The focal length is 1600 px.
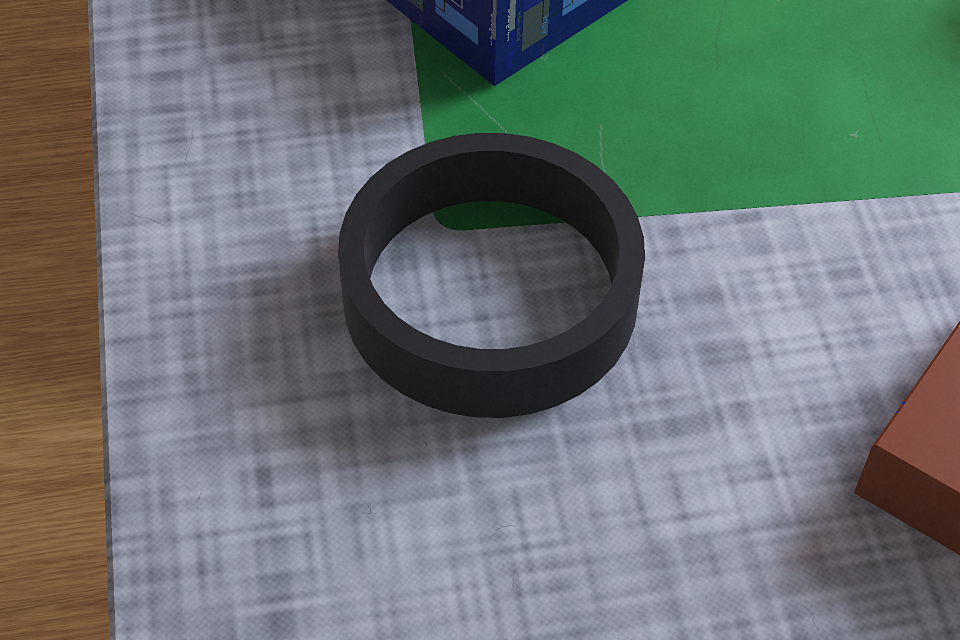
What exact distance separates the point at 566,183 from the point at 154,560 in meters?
0.170

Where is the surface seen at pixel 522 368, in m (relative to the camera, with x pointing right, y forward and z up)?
(0.012, 0.450, -0.014)

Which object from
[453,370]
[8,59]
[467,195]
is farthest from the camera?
[8,59]

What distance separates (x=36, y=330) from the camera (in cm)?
162.9

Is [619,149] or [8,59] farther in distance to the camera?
[8,59]

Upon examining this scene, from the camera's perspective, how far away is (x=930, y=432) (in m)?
0.436

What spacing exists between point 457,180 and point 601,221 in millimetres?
49

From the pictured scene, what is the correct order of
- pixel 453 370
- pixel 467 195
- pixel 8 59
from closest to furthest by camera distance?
pixel 453 370
pixel 467 195
pixel 8 59

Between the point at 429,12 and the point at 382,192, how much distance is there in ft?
0.312

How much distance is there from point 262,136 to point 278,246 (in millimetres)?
48

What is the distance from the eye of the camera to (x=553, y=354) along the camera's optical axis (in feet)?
1.485

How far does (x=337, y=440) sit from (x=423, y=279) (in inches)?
2.51

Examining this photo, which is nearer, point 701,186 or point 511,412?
point 511,412

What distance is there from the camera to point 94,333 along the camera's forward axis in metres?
1.627

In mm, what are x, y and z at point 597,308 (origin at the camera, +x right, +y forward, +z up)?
(34, 462, 3)

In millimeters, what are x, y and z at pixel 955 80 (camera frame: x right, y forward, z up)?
(164, 553, 83)

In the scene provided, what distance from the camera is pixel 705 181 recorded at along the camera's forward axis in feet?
1.719

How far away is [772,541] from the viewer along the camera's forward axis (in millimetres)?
445

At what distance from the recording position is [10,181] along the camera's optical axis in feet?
5.735

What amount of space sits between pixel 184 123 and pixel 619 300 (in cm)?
16.9

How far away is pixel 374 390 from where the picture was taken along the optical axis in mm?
474

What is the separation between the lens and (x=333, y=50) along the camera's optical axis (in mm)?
559
